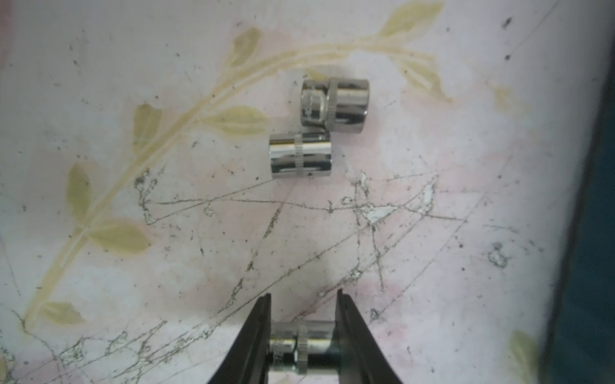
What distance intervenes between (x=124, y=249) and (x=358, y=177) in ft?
0.390

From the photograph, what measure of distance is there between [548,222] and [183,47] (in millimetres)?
188

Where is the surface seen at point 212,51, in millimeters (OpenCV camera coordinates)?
(-41, -57, 97)

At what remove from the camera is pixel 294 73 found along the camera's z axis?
0.098 meters

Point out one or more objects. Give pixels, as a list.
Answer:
- storage box [591, 232]

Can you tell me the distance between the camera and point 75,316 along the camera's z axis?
11.0cm

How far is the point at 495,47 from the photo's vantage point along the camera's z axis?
9.7 cm

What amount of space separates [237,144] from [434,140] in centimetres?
9.2

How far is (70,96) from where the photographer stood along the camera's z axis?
99 millimetres

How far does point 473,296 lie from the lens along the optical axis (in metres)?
0.108

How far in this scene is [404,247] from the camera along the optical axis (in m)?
0.106

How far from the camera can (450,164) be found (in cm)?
10.2

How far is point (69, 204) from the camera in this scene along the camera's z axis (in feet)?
0.342

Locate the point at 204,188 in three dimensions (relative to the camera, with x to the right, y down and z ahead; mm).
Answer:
(-47, 1, 103)

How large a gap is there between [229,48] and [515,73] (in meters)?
0.130
